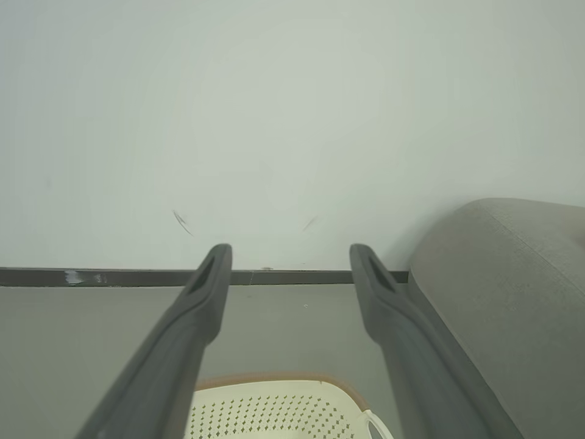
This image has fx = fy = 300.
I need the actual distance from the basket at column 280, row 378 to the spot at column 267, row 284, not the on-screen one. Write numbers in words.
thirty-two centimetres
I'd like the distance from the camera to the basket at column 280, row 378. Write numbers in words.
thirty-nine centimetres
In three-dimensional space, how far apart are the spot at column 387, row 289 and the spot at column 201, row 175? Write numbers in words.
forty-six centimetres
